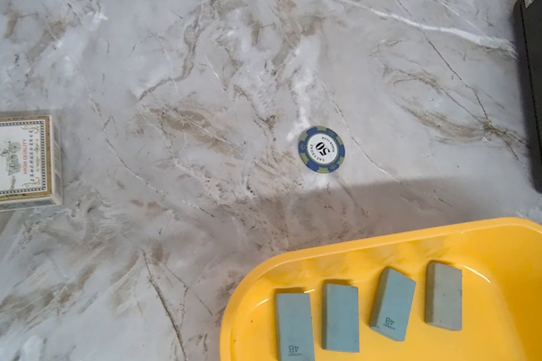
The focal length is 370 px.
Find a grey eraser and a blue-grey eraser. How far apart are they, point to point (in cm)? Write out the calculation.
Grey eraser: pixel (443, 276), depth ≈ 28.2 cm
Blue-grey eraser: pixel (391, 315), depth ≈ 26.6 cm
Gap in the image plane ≈ 5.2 cm
Depth gap = 28.2 − 26.6 = 1.6 cm
Straight-line distance = √(gap in the image plane² + depth gap²) = √(5.2² + 1.6²) = 5.4 cm
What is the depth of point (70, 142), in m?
0.283
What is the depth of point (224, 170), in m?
0.295
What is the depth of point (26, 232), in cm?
26.2
